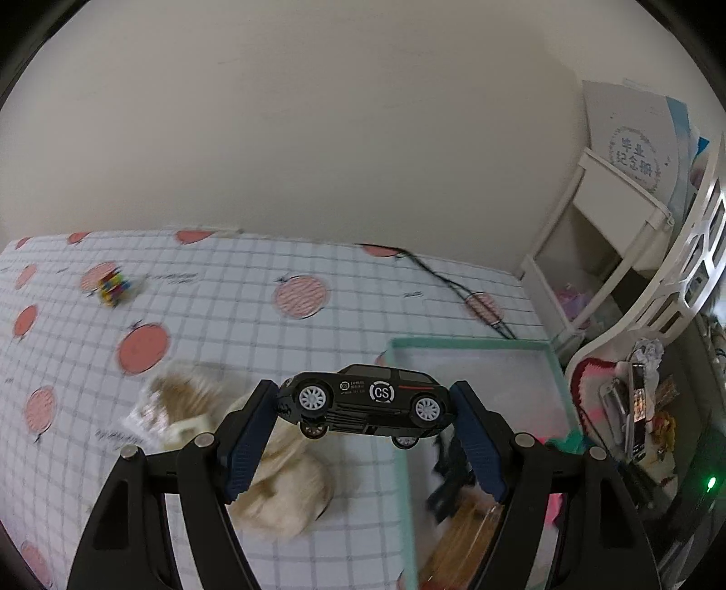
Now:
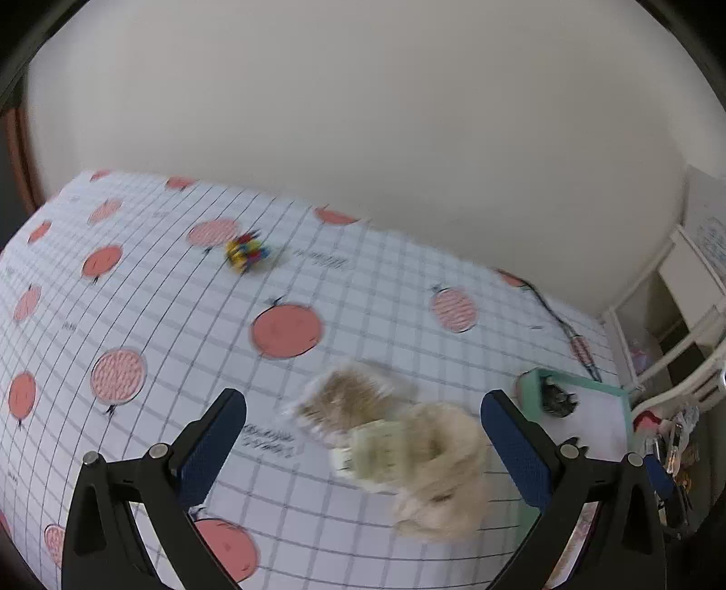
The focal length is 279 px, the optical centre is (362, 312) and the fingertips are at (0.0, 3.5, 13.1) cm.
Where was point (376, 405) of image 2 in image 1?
[198, 402]
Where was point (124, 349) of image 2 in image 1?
[42, 389]
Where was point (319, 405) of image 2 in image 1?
[147, 408]
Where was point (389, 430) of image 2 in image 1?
[194, 424]
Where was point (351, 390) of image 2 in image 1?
[169, 391]
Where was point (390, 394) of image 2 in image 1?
[211, 390]
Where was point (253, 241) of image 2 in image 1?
[115, 277]
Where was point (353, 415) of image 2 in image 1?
[174, 413]
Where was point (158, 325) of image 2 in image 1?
[61, 364]
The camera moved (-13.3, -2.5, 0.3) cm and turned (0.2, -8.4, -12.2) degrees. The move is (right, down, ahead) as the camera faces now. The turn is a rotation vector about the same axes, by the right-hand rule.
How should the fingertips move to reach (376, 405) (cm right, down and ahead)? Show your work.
Same point in image 1: (198, 402)
Lens distortion: too large to triangulate
Depth by eye ≈ 21.5 cm
Right of the camera ≈ 1.1 cm
Down from the camera ≈ 7.5 cm
Offset = (right, down, depth) − fingertips = (1.1, 7.5, 21.5) − (0.0, 3.5, 13.1) = (1.1, 4.0, 8.4) cm
Would closing now pinch that exact spot? no
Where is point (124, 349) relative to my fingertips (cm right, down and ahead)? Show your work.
Same point in image 1: (42, 389)
Lens distortion: too large to triangulate
Depth by eye ≈ 19.8 cm
Right of the camera ≈ -23.4 cm
Down from the camera ≈ 3.7 cm
Offset = (right, down, depth) − fingertips = (-23.4, 3.7, 19.8) − (0.0, 3.5, 13.1) = (-23.4, 0.2, 6.7) cm
Would closing now pinch that exact spot? no
